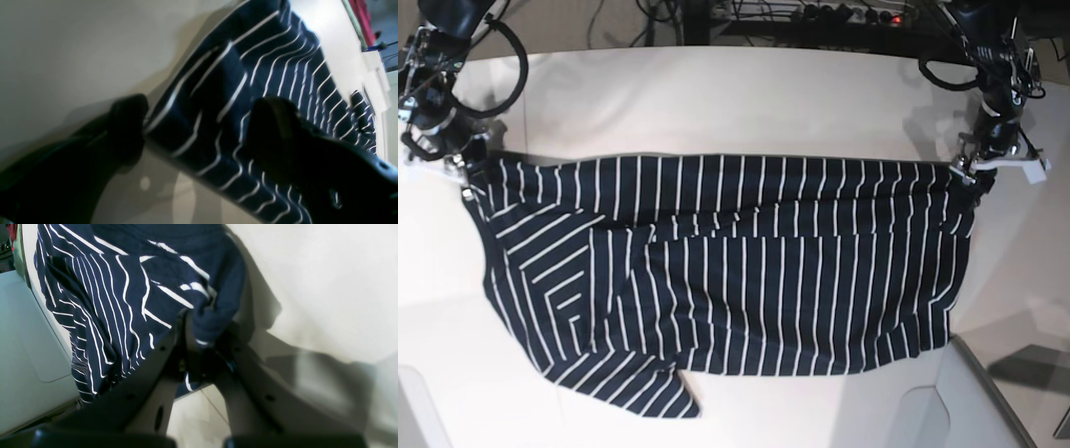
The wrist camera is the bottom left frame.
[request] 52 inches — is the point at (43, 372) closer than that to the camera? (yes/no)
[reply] yes
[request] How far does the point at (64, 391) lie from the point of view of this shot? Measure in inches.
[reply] About 25.0 inches from the camera.
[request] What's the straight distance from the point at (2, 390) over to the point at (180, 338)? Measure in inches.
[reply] Straight line: 32.2 inches.
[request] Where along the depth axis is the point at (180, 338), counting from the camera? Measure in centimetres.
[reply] It's 9.4 centimetres away.
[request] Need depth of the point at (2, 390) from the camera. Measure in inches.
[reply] That's 21.9 inches.
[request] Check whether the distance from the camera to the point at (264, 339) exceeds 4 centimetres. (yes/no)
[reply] yes
